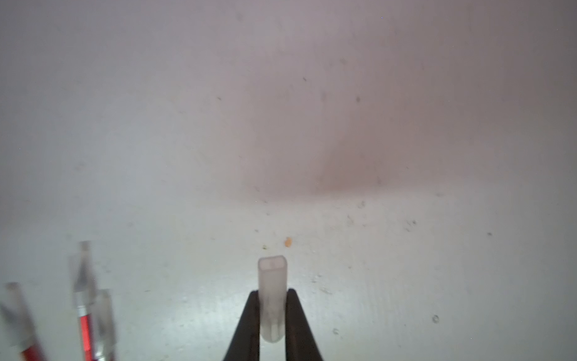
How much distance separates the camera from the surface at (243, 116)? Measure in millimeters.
164 millimeters

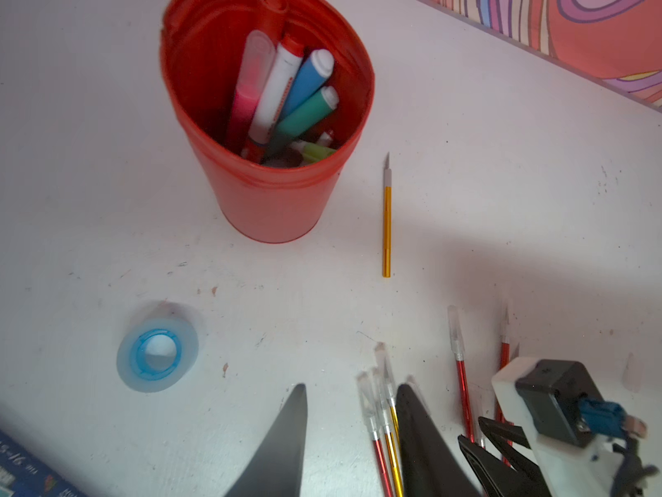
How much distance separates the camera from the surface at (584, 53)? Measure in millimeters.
426 millimeters

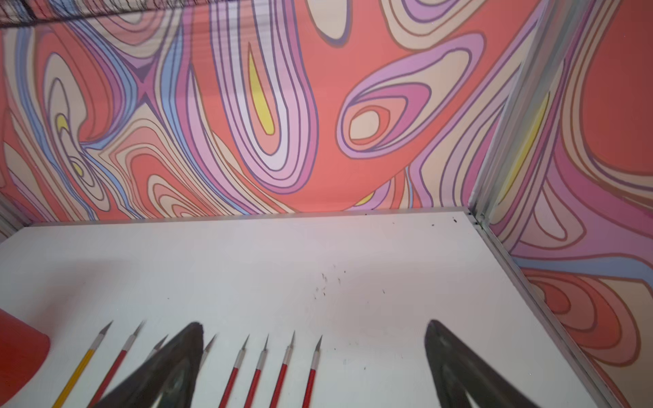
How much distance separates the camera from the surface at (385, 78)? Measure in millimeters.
418 millimeters

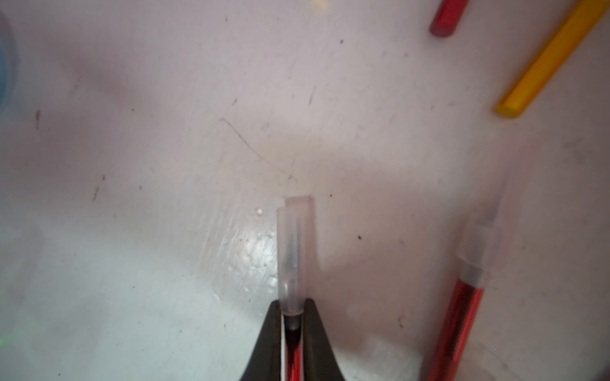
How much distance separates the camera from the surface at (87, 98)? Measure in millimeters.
114 millimeters

